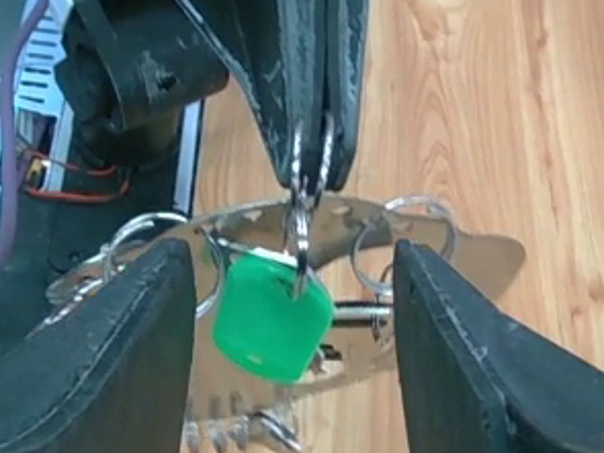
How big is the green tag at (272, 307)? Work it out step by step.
Physical span ~ 2.0 cm
Opposite edges: (243, 368), (292, 269)
Apparent span = sqrt((292 - 243)**2 + (368 - 269)**2) = 110 px
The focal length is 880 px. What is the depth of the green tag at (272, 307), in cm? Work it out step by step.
Depth = focal length * physical span / apparent span = 880 * 2.0 / 110 = 16.0 cm
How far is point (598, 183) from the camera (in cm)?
63.3
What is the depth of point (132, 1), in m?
0.454
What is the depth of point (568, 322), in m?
0.572
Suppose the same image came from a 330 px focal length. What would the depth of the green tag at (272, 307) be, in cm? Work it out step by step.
Depth = focal length * physical span / apparent span = 330 * 2.0 / 110 = 6.0 cm
